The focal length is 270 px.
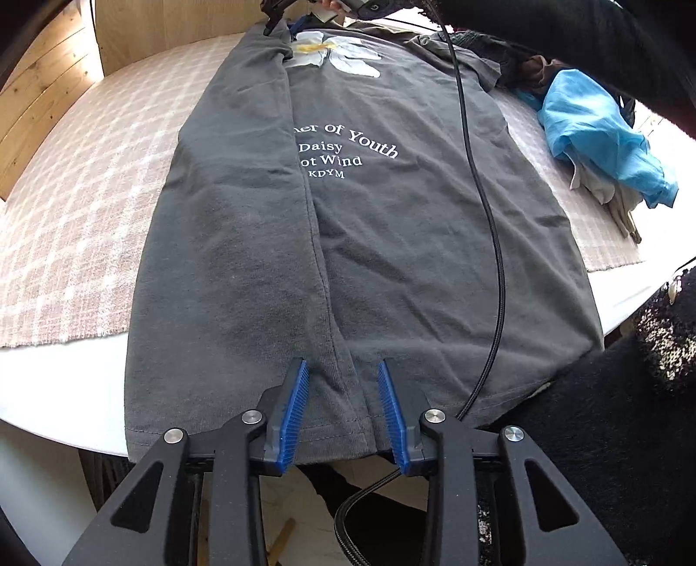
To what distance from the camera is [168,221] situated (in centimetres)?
14.2

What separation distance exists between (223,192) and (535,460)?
0.195 meters

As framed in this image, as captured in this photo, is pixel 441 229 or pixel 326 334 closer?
pixel 326 334

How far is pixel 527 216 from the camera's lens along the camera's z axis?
191 mm

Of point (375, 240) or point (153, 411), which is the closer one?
point (153, 411)

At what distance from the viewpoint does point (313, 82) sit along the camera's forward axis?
0.726 ft

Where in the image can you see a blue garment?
[596, 130]

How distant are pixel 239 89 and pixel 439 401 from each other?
0.321 meters

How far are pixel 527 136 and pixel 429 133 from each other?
0.208 metres

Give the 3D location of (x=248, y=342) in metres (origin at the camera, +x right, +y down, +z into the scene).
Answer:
(-0.047, 0.023, 0.122)

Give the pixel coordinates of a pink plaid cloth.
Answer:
[87, 183]

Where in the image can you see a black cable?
(487, 209)

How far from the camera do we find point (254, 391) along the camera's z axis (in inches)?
4.47

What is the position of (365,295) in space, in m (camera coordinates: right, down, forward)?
(0.011, 0.000, 0.150)

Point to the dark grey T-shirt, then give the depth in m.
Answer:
(391, 227), 0.167 m

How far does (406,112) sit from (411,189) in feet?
0.362

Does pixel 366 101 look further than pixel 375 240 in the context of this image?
Yes

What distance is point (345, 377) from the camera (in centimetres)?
12.3

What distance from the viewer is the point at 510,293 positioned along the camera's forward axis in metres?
0.164

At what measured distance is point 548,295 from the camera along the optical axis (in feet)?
0.546

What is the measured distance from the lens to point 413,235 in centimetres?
16.7

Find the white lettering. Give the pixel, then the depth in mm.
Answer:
(351, 161), 183 mm

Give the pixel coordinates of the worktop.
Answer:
(57, 392)
